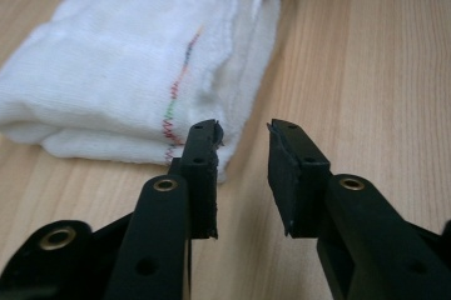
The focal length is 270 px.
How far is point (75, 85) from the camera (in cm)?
13.2
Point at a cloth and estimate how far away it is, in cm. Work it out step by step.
Location: (134, 68)
Endpoints: (10, 58), (256, 90)
Span in pixels = √((256 - 10)² + (90 - 58)²) = 248 px
Real span ≈ 13.2 cm
Depth = focal length · real span / span in pixels = 270 · 13.2 / 248 = 14.4 cm
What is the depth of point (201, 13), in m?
0.15
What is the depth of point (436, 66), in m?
0.15
